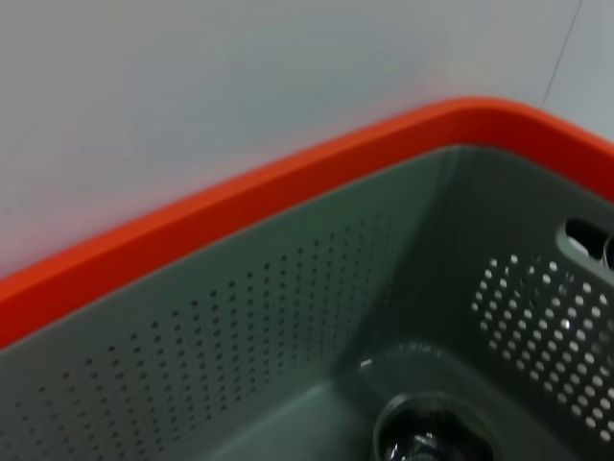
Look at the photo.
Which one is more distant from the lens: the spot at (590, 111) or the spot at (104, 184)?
The spot at (590, 111) lies farther out.
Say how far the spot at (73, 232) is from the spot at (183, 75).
Around 2.8 in, point to point.
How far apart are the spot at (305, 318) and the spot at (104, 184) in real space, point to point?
Looks like 6.1 in.
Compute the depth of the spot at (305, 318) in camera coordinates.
Around 13.2 in.
